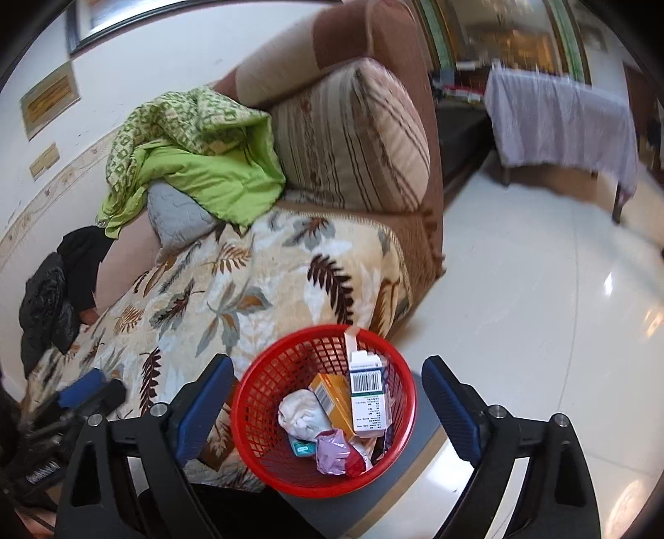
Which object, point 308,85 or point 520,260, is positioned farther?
point 520,260

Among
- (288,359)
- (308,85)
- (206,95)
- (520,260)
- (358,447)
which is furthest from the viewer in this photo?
(520,260)

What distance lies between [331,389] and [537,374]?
0.67m

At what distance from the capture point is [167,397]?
12.30 inches

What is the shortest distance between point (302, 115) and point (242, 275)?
1.467ft

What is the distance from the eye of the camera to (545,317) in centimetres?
63.8

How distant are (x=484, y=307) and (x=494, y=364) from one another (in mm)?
226

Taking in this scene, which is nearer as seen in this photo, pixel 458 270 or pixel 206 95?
pixel 206 95

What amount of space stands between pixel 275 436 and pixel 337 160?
1.774 ft

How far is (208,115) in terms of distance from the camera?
611 mm

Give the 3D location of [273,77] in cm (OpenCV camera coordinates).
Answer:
(-15.6, -60.6, 54.2)

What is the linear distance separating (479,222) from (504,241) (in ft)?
0.61

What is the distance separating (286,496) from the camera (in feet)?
1.03

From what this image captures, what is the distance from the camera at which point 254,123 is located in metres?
0.65

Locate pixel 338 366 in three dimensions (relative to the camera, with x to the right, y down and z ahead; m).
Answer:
(0.016, 0.115, 0.356)

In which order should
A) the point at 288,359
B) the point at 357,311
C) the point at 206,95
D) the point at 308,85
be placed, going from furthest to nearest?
the point at 206,95
the point at 308,85
the point at 357,311
the point at 288,359

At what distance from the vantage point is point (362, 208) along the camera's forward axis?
21.08 inches

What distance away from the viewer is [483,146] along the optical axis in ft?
4.50

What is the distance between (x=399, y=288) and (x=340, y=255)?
5.61 inches

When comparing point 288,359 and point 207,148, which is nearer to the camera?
point 288,359

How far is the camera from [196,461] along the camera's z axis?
276 mm

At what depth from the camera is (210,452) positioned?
0.955 feet

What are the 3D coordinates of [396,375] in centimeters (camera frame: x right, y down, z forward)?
(7.7, 9.8, 26.4)
